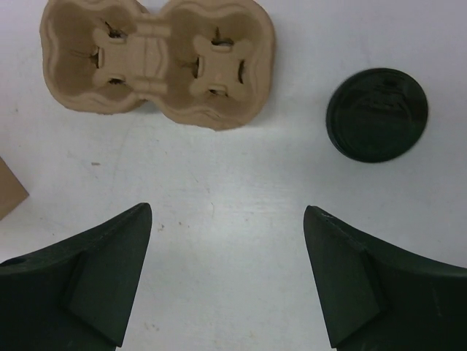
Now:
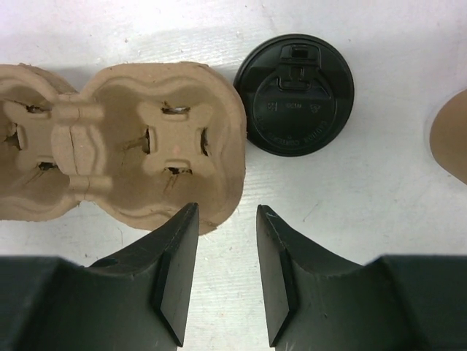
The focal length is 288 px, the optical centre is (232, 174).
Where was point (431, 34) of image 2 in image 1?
out of view
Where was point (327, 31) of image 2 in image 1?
[412, 68]
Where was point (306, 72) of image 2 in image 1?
[393, 97]
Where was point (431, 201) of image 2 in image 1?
out of view
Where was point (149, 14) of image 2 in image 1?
hidden
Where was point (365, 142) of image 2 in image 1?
[430, 158]
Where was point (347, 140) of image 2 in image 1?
[415, 155]
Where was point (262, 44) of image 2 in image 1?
[358, 73]
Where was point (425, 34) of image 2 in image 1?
out of view
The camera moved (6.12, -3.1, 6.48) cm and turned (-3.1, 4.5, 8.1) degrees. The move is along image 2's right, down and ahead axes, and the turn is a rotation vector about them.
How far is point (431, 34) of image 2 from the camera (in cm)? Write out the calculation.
In image 1: out of view, so can't triangulate
Depth by eye ≈ 19.8 cm
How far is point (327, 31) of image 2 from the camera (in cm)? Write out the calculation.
In image 1: (412, 68)
Lens distortion: small
Corrected for the turn = (412, 68) rotated by (3.1, -4.5, -8.1) degrees = (369, 32)
Disparity in x = 369 − 327 = 42 px
Pixels from centre = 369 − 232 = 137 px
Depth = (focal length × move right − pixels from centre × move ahead) ÷ disparity = (288 × 6.12 − 137 × 6.48) ÷ 42 = (1762.56 − 887.76) ÷ 42 = 874.8 ÷ 42 = 20.8 cm
